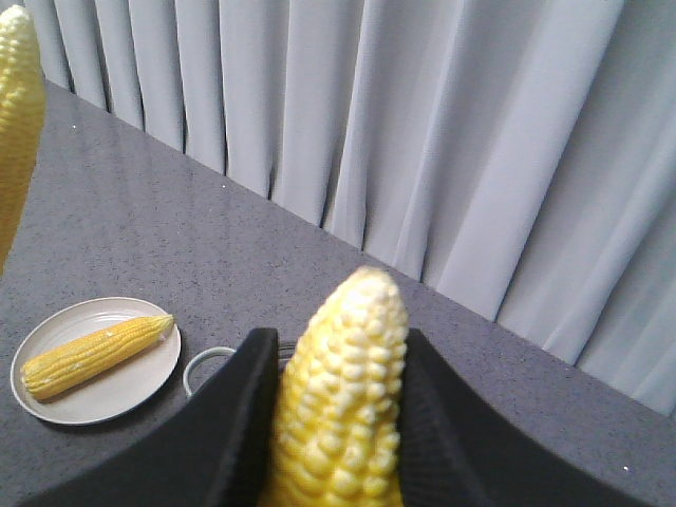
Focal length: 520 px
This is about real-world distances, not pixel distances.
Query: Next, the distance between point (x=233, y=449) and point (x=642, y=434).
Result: 69.0 cm
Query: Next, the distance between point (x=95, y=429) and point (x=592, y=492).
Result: 59.4 cm
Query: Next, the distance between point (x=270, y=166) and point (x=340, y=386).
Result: 83.0 cm
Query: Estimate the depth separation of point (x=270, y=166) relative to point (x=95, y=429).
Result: 34.4 cm
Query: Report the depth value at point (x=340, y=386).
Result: 8.9 cm
